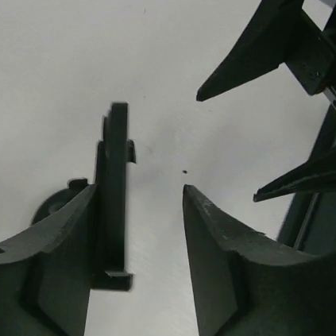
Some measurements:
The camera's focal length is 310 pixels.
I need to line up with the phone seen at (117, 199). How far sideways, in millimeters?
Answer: 10 mm to the left.
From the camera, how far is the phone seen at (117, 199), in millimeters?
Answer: 131 mm.
